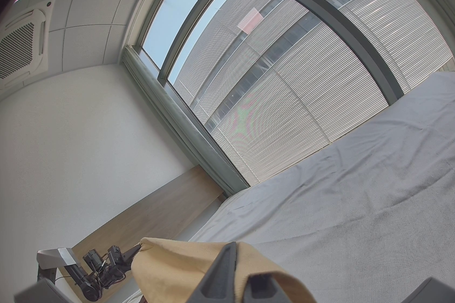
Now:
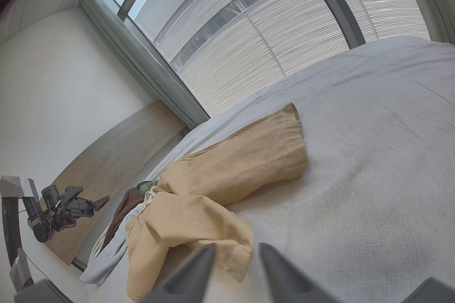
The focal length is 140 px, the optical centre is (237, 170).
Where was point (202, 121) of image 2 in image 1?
[238, 188]
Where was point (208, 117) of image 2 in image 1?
[244, 183]
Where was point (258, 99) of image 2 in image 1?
[302, 185]
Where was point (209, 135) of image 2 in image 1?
[249, 229]
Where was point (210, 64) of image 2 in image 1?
[246, 132]
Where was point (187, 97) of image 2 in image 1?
[226, 165]
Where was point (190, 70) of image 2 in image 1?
[228, 138]
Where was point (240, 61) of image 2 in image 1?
[277, 130]
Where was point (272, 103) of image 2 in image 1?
[321, 209]
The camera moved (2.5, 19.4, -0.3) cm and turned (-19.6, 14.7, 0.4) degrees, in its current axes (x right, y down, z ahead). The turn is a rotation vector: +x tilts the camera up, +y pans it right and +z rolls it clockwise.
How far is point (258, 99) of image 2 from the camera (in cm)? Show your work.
Match in image 1: (302, 185)
Lens distortion: too large to triangulate
Estimated depth ≈ 60.8 cm
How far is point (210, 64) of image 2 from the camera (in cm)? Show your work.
Match in image 1: (246, 132)
Lens distortion: too large to triangulate
Estimated depth ≈ 100.5 cm
